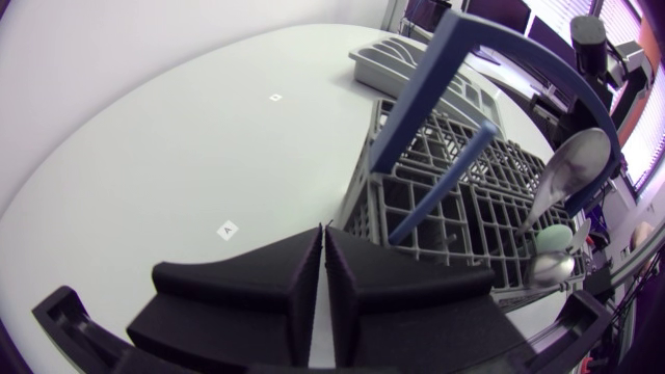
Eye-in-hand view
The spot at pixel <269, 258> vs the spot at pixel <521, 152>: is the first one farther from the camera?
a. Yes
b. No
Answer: b. No
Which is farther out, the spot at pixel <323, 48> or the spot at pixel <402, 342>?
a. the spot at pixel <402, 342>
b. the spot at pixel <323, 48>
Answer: b. the spot at pixel <323, 48>
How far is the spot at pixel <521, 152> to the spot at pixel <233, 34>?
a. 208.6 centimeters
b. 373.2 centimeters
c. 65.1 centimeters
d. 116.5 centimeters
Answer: c. 65.1 centimeters
